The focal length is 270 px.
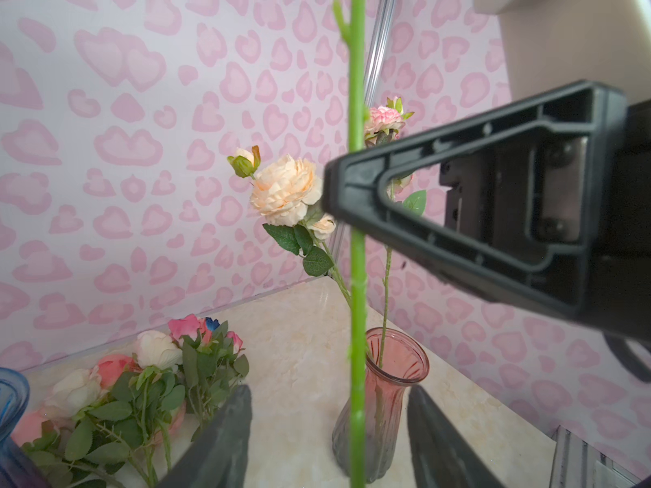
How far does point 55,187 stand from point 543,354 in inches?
39.95

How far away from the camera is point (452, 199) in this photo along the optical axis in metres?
0.12

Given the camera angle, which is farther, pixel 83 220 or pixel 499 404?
pixel 499 404

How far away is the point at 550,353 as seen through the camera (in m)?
0.62

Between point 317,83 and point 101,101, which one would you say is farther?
point 317,83

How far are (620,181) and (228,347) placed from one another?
0.60 meters

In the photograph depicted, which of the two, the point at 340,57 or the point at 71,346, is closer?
the point at 71,346

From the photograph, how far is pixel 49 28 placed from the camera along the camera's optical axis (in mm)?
386

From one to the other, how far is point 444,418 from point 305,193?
206 millimetres

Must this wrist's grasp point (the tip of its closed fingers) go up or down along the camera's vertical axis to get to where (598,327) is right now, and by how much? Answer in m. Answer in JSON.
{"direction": "up", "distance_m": 0.029}

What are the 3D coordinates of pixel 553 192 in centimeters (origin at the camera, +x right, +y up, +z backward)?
(7.2, 1.5, -8.5)

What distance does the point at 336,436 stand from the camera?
0.47m

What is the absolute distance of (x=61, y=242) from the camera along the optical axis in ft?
1.56

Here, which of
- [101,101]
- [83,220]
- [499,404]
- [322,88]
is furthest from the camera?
[322,88]

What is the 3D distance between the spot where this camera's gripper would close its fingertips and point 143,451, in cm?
46.3

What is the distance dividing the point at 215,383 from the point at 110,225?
0.34m

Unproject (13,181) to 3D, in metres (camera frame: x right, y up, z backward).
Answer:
(-0.469, 0.088, -0.413)

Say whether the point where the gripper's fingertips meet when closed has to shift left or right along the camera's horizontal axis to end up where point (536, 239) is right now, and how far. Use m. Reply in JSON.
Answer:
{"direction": "right", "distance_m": 0.068}

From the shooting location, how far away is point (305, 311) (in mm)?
793

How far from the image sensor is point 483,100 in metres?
0.64

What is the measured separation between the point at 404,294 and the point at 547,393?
0.39 m

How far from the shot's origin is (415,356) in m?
0.40

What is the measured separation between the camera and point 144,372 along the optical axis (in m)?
0.44

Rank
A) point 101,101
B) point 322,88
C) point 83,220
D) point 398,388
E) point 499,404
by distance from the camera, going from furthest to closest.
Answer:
point 322,88
point 499,404
point 83,220
point 101,101
point 398,388

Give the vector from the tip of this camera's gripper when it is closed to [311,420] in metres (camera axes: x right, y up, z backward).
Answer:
(-0.026, -0.257, -0.415)

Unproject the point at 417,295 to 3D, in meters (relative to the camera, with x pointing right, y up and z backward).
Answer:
(0.279, -0.146, -0.828)

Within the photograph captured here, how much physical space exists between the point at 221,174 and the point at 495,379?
0.83 meters
